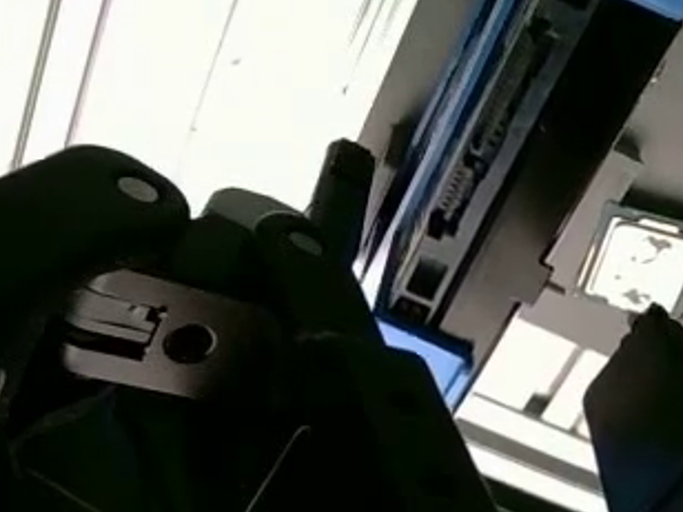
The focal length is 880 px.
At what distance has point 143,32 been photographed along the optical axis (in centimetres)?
30.8

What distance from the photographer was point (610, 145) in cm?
14.4

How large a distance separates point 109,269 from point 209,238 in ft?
0.066

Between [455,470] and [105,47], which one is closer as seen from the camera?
[455,470]

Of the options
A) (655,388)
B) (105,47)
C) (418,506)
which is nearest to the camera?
(418,506)

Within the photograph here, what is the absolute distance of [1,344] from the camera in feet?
0.268

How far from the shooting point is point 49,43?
0.314 m

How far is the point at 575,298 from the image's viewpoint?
12.31 inches

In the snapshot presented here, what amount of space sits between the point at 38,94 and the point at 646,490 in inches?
10.34

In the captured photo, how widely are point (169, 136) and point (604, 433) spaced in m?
0.217

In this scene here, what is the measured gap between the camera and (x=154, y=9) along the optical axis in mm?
304

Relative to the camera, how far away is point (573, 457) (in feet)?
1.171

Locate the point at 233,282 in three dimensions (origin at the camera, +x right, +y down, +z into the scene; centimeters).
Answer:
(-1.3, 0.4, 11.4)

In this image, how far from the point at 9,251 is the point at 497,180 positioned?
0.085m

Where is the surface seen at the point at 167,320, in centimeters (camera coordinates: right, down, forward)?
(-2.0, 0.8, 10.4)

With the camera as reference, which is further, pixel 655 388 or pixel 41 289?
pixel 655 388

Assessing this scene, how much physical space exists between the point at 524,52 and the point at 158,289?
7.2 centimetres

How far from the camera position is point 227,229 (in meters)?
0.121

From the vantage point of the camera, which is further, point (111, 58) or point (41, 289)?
point (111, 58)

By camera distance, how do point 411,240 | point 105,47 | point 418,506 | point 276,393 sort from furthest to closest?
point 105,47 > point 411,240 > point 276,393 > point 418,506

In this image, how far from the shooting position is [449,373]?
0.160 metres

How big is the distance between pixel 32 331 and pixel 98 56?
9.60 inches

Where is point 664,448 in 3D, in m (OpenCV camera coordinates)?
(0.050, 0.030, 0.129)
